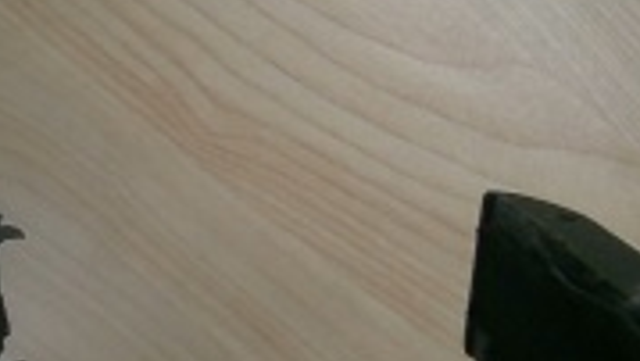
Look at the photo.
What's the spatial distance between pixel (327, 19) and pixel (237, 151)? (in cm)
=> Estimated: 4.7 cm.
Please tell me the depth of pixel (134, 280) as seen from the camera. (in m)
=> Somewhere near 0.242 m.
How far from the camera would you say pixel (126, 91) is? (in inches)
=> 9.1 in, roughly.
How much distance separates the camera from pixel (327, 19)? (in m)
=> It's about 0.236 m away.
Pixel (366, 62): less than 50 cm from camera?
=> yes
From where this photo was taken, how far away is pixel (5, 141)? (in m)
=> It's 0.227 m away.
